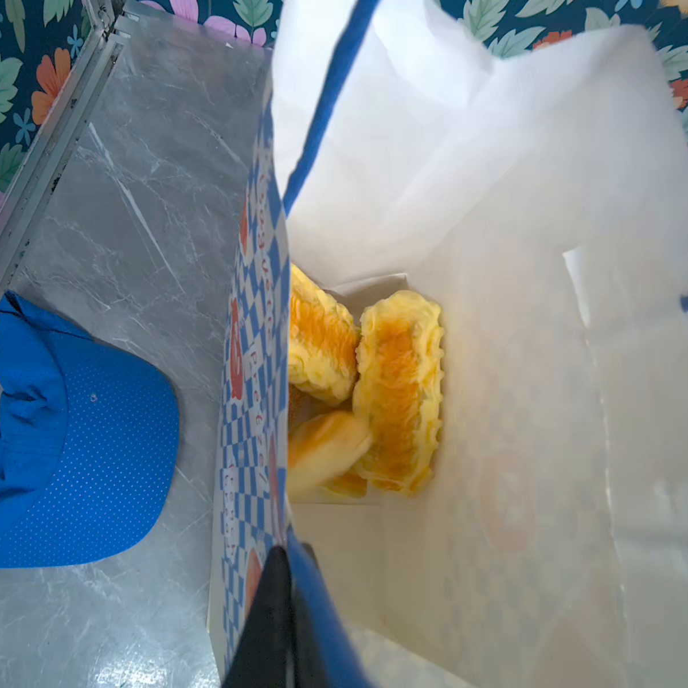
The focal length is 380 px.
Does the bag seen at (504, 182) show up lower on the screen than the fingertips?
no
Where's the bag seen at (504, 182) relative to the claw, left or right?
right
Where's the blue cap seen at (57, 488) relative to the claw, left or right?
left
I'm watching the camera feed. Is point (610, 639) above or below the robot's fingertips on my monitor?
below
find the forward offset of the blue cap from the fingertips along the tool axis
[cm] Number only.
15.3
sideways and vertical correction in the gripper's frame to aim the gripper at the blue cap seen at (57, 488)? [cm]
17.5 left and 12.9 down
